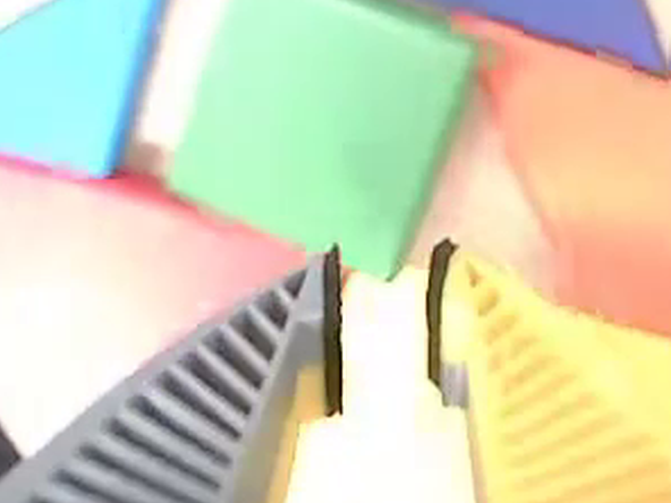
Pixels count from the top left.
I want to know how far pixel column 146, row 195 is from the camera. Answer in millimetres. 151
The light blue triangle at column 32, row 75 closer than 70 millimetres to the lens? no
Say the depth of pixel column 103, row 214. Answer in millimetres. 153
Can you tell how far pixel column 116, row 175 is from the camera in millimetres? 152
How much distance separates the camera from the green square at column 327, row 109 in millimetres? 140
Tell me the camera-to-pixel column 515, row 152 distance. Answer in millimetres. 149
